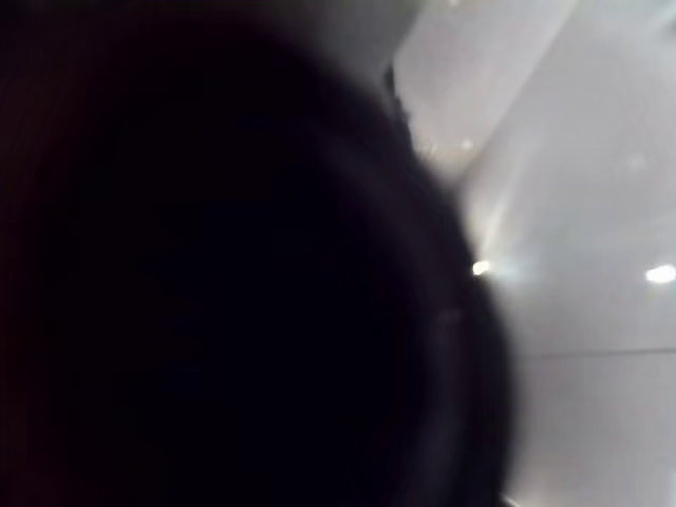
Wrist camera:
Hey, which is nearer the camera, the surface at x=462, y=288 or the surface at x=407, y=95? Reply in plain English.
Should be the surface at x=462, y=288.
Range to the surface at x=488, y=433? Reply in plain English.
Roughly 0.185 metres from the viewpoint.
For this image, determine the depth of the surface at x=508, y=296. Reply in plain English.
Maybe 0.285 metres.
Depth-wise, how much farther is the surface at x=542, y=486 than the surface at x=484, y=327? Reply in plain English.
Approximately 0.077 metres.
Compute the depth of the surface at x=373, y=169 in camera coordinates. Reply in plain English.
Its depth is about 0.190 metres.
what is distance between the surface at x=373, y=169 and the surface at x=462, y=288
Reply in plain English.
About 0.085 metres apart.
Between the surface at x=407, y=95 and the surface at x=508, y=296, what's the distance? Reply in plain English.
It's about 0.190 metres.
